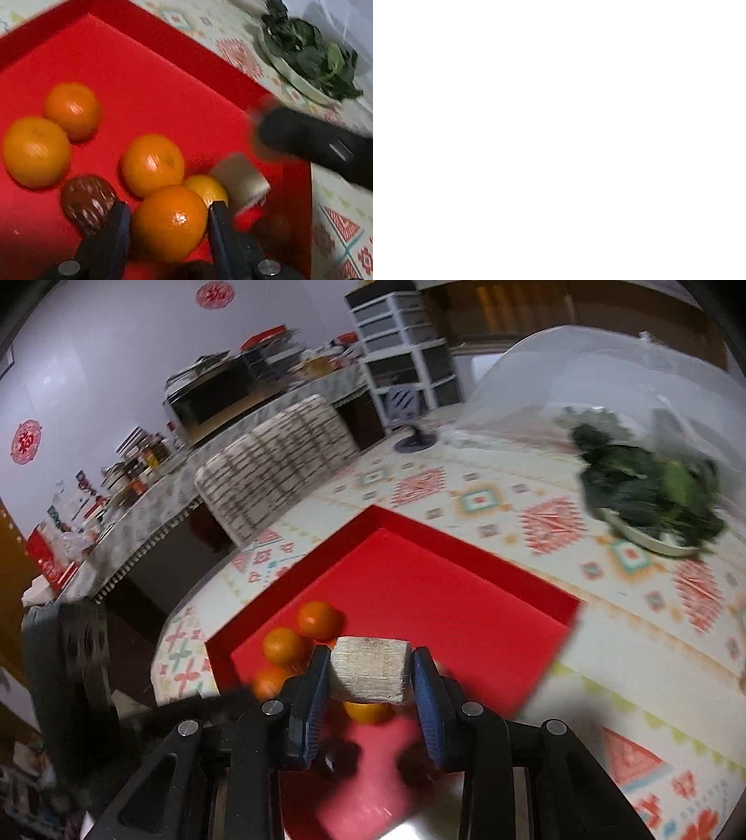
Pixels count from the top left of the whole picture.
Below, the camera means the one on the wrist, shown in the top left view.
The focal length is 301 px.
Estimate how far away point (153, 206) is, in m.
0.120
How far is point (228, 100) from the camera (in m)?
0.276
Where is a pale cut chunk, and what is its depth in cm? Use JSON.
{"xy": [241, 183], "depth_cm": 17.2}
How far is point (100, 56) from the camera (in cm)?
23.3
